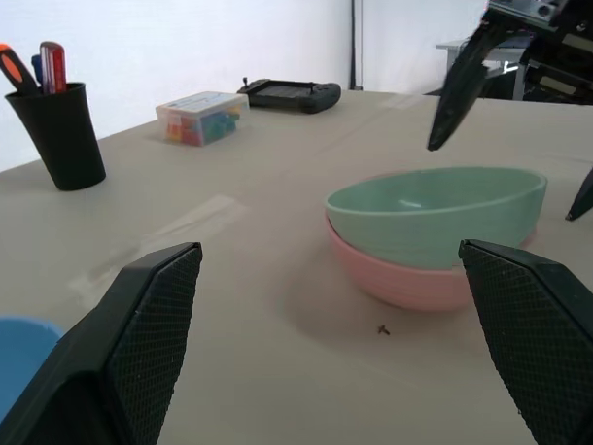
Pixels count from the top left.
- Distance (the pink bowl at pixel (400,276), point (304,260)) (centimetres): 10.6
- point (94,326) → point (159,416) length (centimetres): 2.4
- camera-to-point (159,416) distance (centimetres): 7.3
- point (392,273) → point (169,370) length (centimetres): 17.4
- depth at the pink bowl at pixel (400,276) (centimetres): 22.9
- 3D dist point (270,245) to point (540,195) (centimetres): 21.2
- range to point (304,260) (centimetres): 31.9
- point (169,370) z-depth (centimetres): 7.8
